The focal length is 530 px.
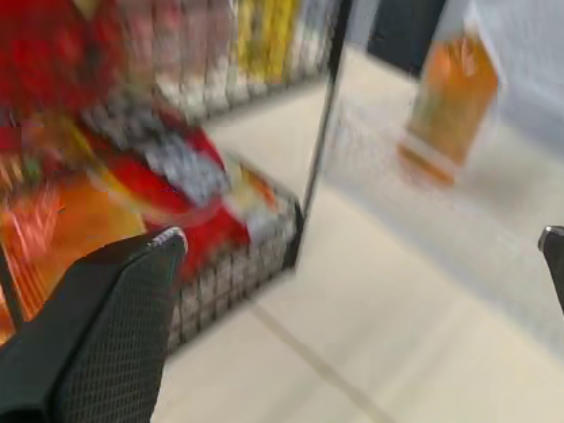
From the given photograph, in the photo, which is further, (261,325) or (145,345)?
(261,325)

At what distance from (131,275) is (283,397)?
0.820 feet

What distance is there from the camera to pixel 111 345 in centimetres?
7.1

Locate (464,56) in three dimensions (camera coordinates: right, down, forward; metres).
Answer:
(0.143, -0.121, 0.398)

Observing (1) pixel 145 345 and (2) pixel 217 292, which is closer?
(1) pixel 145 345

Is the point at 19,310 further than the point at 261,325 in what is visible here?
No

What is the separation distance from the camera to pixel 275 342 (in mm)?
334

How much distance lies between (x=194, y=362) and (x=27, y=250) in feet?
0.395

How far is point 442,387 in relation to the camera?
12.73 inches

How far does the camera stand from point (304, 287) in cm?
36.9

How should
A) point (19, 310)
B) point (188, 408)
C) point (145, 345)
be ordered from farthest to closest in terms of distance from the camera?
point (188, 408) → point (19, 310) → point (145, 345)

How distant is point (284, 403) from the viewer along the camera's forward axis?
0.998ft

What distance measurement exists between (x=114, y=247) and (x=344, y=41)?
0.622 ft

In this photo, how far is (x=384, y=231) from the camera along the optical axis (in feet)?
1.365

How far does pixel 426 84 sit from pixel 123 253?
40.2 centimetres

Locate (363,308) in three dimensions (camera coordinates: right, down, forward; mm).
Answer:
(56, 67, 361)

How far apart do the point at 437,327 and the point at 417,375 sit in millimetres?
43

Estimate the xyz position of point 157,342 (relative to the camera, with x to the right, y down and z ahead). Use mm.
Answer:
(-20, 21, 88)

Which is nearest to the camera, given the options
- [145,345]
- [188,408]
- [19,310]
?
[145,345]

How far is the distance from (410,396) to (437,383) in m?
0.022

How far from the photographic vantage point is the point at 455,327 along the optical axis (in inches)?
14.11

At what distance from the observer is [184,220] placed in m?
0.288

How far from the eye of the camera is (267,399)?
0.304m
